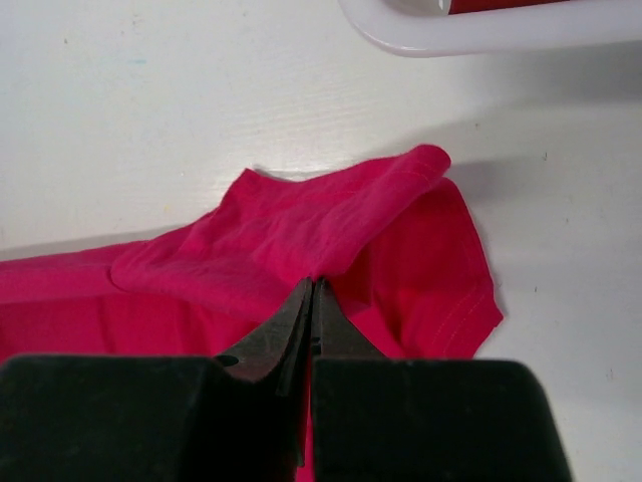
The spot at pixel (613, 437) is at a depth of two hundred nineteen millimetres.
The estimated depth of the spot at pixel (369, 117) from the camera is two hundred fifty-four millimetres.
The straight-line distance between the spot at pixel (613, 437) and the spot at pixel (369, 117) is two hundred thirty-four millimetres.
The spot at pixel (526, 347) and the spot at pixel (161, 52) are three hundred thirty-seven millimetres apart.
In this image, the depth of the spot at pixel (337, 257) is roughly one hundred sixty-eight millimetres.
The spot at pixel (211, 76) lies at roughly two hundred ninety-five millimetres from the camera.
